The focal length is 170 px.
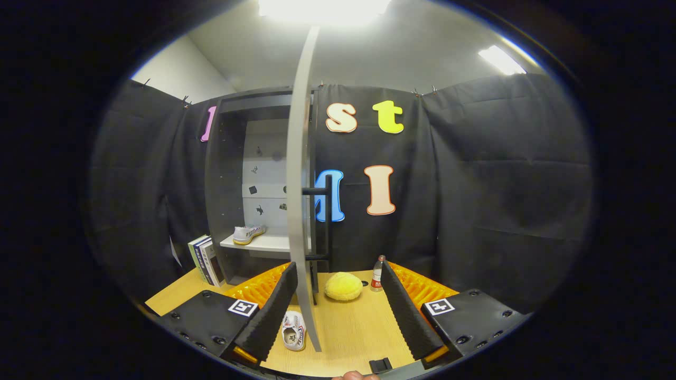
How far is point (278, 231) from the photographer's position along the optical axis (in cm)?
70.3

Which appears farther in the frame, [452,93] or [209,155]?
[452,93]

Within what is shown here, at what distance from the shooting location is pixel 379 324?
17.14 inches

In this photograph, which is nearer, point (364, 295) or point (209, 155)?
point (209, 155)

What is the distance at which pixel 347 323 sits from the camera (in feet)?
1.479

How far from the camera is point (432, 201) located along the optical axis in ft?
2.918

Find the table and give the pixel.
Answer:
(348, 327)

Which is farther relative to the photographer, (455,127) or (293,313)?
(455,127)

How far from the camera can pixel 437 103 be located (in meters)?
0.807

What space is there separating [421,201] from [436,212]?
0.123m

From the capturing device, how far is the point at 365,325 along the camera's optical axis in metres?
0.439

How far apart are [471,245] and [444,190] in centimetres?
37.4

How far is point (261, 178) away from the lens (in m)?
0.756

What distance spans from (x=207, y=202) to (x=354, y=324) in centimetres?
69.5

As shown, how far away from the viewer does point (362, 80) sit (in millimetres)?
914

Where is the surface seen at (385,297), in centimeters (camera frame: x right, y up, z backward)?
(18.1, -49.0, -59.9)

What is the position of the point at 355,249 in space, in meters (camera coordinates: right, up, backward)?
(0.069, -0.328, -0.904)

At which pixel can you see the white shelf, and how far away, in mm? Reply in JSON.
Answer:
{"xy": [264, 243], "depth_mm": 552}

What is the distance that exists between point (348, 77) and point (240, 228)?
3.890 feet
